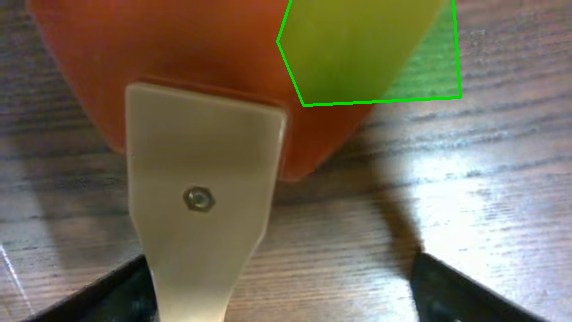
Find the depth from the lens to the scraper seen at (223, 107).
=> 2.4 inches
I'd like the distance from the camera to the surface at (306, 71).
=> 2.6 inches
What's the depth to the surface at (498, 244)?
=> 3.7 inches
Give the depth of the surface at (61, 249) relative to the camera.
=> 3.8 inches
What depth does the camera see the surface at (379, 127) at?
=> 3.1 inches
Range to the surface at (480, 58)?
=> 2.9 inches
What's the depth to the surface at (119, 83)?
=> 2.7 inches
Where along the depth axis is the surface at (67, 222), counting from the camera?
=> 3.6 inches
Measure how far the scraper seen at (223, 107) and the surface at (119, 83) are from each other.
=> 1.1 inches
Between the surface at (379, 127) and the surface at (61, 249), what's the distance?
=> 4.3 inches
